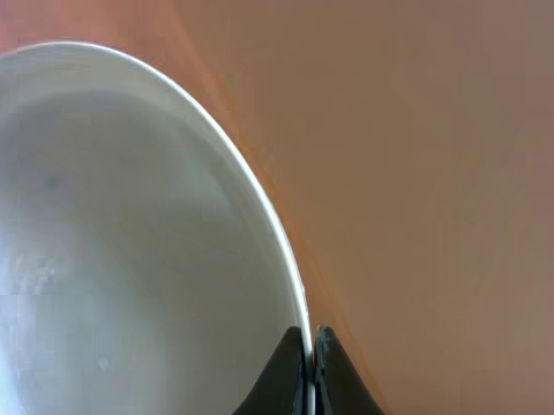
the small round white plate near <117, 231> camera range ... 6.6 in.
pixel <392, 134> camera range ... 19.0 in.
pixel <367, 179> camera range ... 20.6 in.
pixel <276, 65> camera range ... 20.0 in.
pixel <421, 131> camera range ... 18.4 in.
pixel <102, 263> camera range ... 6.8 in.
